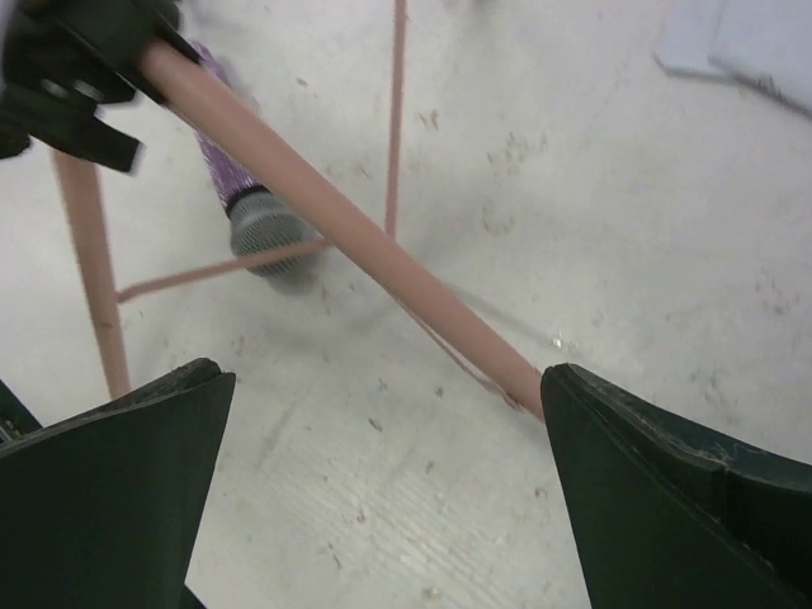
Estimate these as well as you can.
Depth-wise, along the approach, the microphone seen at (269,227) lies in front of the fingers by 182 mm.
The off-center distance of the microphone seen at (269,227) from the gripper centerline is 76 mm left.
The side offset from the fingertips to the pink leg tube seen at (206,104) works out to 47 mm left.
